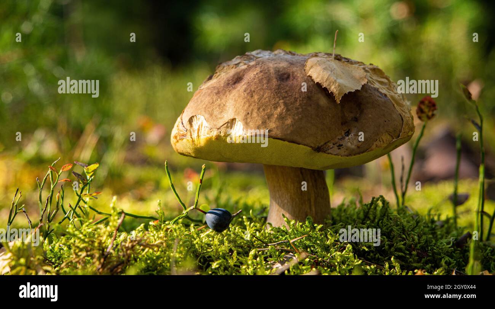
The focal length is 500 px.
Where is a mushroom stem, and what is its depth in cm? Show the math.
Position in the image: (296, 194)
Edge pixels: (266, 181), (329, 206)
Size in the image = sqrt((329 - 266)^2 + (206 - 181)^2) = 68 px
Actual size ≈ 3.0 cm
Distance from the camera = focal length * actual size / size in the image = 500 * 3.0 / 68 = 22.1 cm
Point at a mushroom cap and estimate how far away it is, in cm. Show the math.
Position in the image: (291, 115)
Edge pixels: (181, 115), (410, 115)
Size in the image = 410 - 181 = 229 px
Actual size ≈ 8.8 cm
Distance from the camera = focal length * actual size / size in the image = 500 * 8.8 / 229 = 19.2 cm
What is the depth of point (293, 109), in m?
0.19
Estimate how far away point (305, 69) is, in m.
0.20
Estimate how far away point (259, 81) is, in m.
0.19
